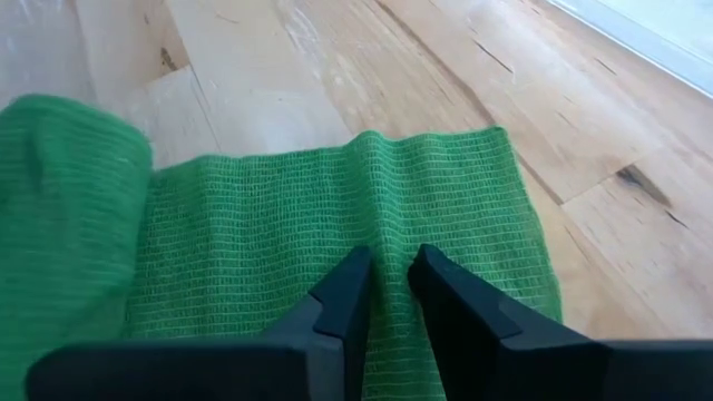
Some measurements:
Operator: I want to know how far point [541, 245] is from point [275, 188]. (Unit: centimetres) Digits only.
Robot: 8.9
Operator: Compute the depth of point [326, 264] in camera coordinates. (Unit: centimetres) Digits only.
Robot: 11.2
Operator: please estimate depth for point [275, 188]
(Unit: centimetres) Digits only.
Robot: 12.5
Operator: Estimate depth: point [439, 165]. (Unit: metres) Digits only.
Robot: 0.124
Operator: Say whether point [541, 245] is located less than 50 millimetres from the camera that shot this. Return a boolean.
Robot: false
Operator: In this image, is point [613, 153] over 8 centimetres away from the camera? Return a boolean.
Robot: true
